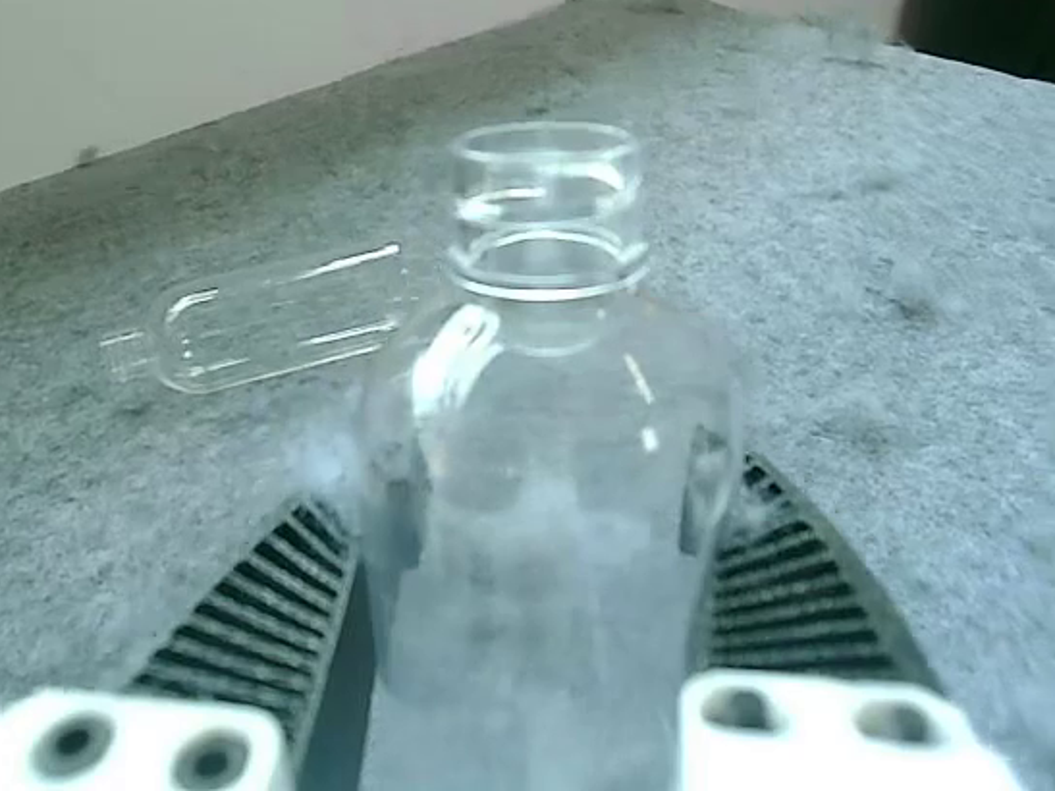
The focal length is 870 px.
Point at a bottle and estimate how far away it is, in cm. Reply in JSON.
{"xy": [278, 319], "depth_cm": 35.8}
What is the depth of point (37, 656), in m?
0.236
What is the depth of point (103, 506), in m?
0.278
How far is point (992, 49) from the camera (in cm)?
109.3
